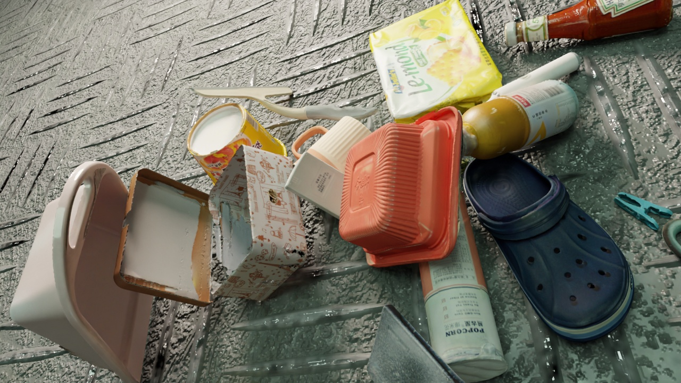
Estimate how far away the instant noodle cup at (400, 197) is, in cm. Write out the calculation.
Opposite edges: (400, 123), (400, 265)
Actual span: about 16.0 cm
Apparent span = 265 - 123 = 142 px
Focal length: about 490 px
Distance from the camera = focal length * actual span / apparent span = 490 * 16.0 / 142 = 55.2 cm
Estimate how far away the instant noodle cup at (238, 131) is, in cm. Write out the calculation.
Opposite edges: (186, 139), (286, 155)
Actual span: about 16.5 cm
Apparent span = sqrt((286 - 186)^2 + (155 - 139)^2) = 101 px
Distance from the camera = focal length * actual span / apparent span = 490 * 16.5 / 101 = 80.0 cm
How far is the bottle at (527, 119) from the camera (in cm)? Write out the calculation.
Opposite edges: (462, 139), (577, 99)
Actual span: about 14.6 cm
Apparent span = sqrt((577 - 462)^2 + (139 - 99)^2) = 122 px
Distance from the camera = focal length * actual span / apparent span = 490 * 14.6 / 122 = 58.6 cm
